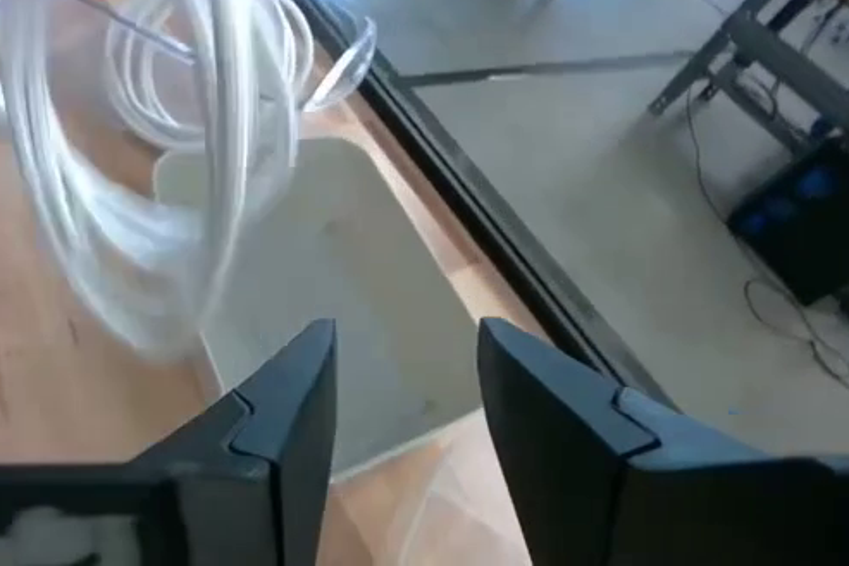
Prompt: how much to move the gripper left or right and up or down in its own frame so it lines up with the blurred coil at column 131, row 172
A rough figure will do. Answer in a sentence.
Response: The gripper should go 174 mm to the left and 28 mm down.

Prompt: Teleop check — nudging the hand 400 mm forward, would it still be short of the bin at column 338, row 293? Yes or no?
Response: No

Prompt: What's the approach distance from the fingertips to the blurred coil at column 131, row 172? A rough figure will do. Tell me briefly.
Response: 288 mm more.

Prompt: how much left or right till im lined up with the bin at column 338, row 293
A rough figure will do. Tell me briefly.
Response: Roughly 30 mm to the left.

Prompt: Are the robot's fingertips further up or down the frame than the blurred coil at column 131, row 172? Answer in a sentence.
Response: The robot's fingertips are further down in the frame.

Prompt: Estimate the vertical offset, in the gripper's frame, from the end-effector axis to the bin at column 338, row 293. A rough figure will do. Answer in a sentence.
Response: The gripper's vertical error to the bin at column 338, row 293, expressed in its own frame, is 103 mm down.

